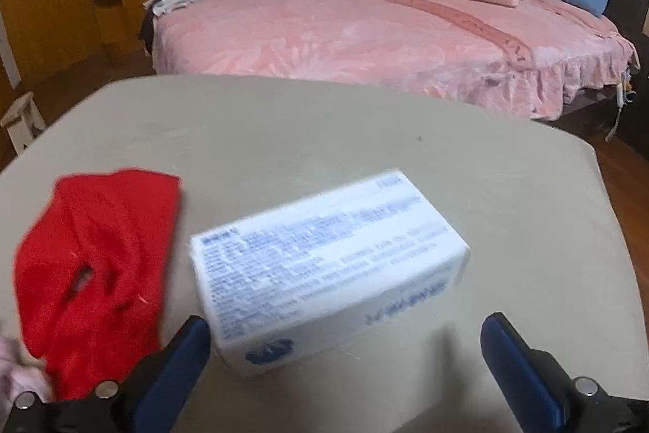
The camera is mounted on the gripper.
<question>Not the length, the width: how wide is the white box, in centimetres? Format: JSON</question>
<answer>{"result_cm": 6.0}</answer>
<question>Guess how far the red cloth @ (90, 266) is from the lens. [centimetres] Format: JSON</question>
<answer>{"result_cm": 11.7}</answer>
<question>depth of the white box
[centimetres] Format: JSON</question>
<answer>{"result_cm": 12.0}</answer>
